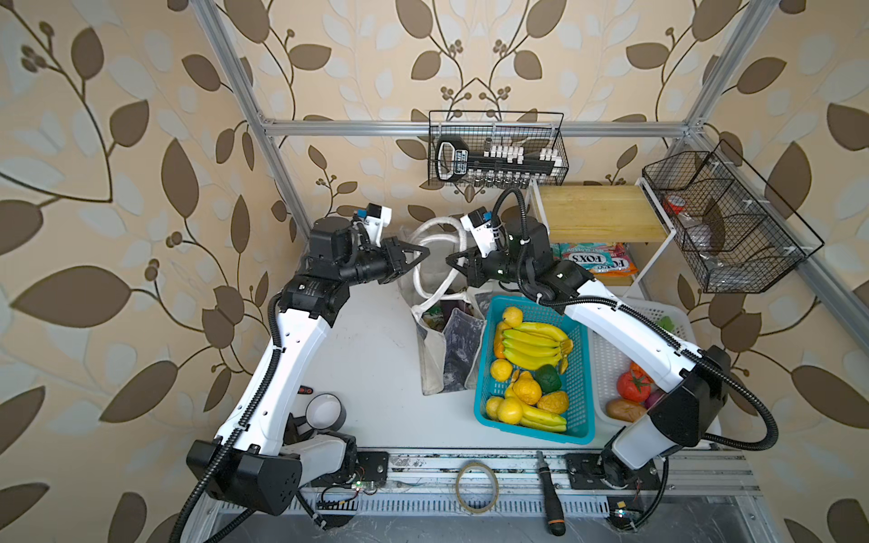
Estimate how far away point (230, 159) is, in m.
0.83
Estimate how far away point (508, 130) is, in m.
0.92
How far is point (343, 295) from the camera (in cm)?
52.3
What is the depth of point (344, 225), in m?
0.52
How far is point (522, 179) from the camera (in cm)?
88.8
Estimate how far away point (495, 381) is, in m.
0.88
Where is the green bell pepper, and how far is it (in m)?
(547, 375), 0.833 m
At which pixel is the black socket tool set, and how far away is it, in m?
(501, 166), 0.849 m
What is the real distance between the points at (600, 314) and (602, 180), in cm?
74.5
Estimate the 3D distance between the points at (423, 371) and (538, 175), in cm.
60.7
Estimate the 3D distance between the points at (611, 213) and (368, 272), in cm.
60.5
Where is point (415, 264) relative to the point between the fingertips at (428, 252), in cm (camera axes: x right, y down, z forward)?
-2.3, 2.3, -3.3
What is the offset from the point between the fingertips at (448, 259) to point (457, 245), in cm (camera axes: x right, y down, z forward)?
2.0, -2.7, -4.0
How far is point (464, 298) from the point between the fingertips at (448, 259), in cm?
9.6
